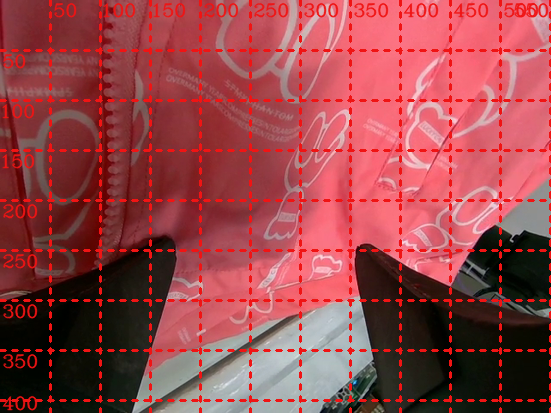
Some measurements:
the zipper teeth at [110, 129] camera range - 3.6 inches
